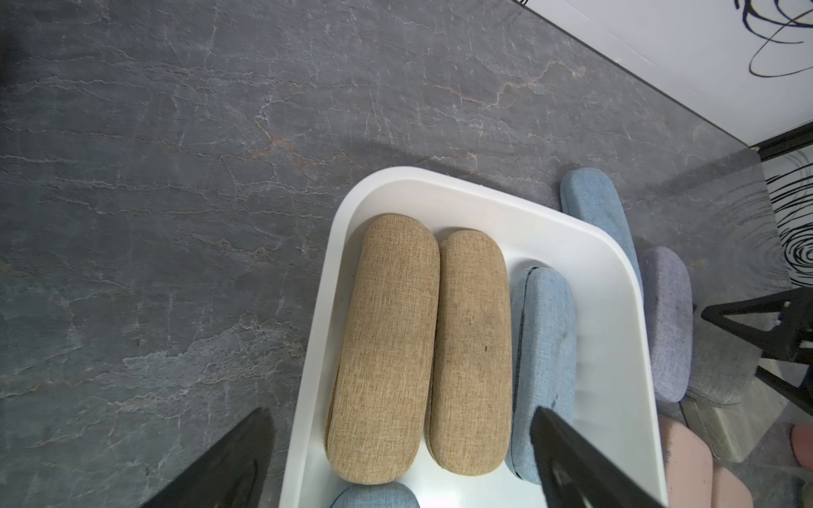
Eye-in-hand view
In the image from the wrist camera, what shift lines the gripper up on the white storage bin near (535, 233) in inches? right 4.1, up 0.1
After a 2 inches push forward along its pointing axis, is the end effector still shy of the blue fabric case near (543, 307)? True or false? true
Looking at the image, how far left or right of the fingertips is the blue fabric case near (543, 307) in inches? right 4.5
